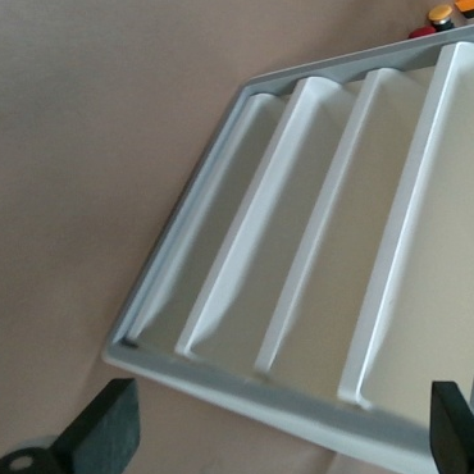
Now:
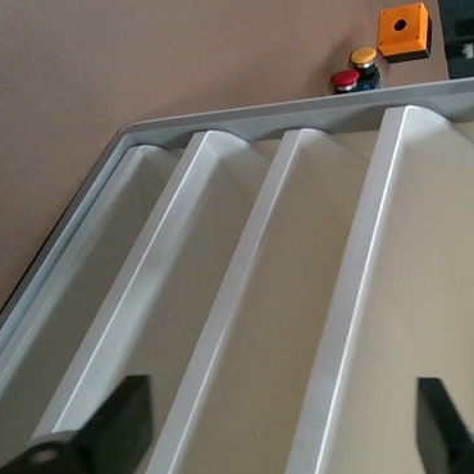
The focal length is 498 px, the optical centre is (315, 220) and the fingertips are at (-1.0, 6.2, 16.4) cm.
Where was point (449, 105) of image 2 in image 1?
out of view
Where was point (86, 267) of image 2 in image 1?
[223, 188]
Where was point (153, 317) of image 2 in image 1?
[271, 221]
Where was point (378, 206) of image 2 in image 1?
[432, 123]
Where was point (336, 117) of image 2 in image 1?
[406, 57]
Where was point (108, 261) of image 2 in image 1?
[238, 183]
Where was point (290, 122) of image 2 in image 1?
[371, 64]
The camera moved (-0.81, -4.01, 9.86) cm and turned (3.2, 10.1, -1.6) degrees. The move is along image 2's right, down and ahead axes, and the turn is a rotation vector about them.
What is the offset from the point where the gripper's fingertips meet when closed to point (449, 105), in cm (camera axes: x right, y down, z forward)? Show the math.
In image 1: out of view, so can't triangulate
Depth by eye ≈ 26.1 cm
Right of the camera = (x - centre x) * depth / focal length = (449 - 315) * 26.1 / 498 = 7.0 cm
Down from the camera = (y - centre y) * depth / focal length = (105 - 220) * 26.1 / 498 = -6.0 cm
Offset = (right, down, depth) - fingertips = (7.0, -6.0, 26.1) - (-1.0, 6.2, 16.4) = (8.0, -12.2, 9.7) cm
If I closed now, would that point be between the fingertips? no
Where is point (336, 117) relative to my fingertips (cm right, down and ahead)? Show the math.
In image 1: (406, 57)
Lens distortion: small
With the camera's turn undone = (406, 57) rotated by (-3.2, -10.1, 1.6) degrees = (320, 91)
Shift in y = 91 - 117 = -26 px
Pixels from centre = 91 - 220 = -129 px
Depth = (focal length * move down - pixels from centre * move ahead) / shift = (498 * (-4.01) - (-129) * 9.86) / (-26) = (-1996.98 - (-1271.94)) / (-26) = -725.04 / (-26) = 27.9 cm
Right of the camera = (x - centre x) * depth / focal length = (336 - 315) * 27.9 / 498 = 1.2 cm
Down from the camera = (y - centre y) * depth / focal length = (117 - 220) * 27.9 / 498 = -5.8 cm
Offset = (right, down, depth) - fingertips = (1.2, -5.8, 27.9) - (-1.0, 6.2, 16.4) = (2.2, -12.0, 11.5) cm
If I closed now, would that point be between the fingertips? no
